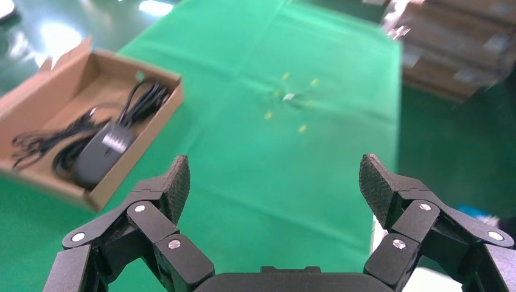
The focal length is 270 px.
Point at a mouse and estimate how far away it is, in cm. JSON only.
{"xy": [100, 153], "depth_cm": 35.4}
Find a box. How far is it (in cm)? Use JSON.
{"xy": [133, 155], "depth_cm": 38.6}
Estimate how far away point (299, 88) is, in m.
0.540
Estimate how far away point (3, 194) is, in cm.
36.2
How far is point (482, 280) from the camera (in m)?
0.084
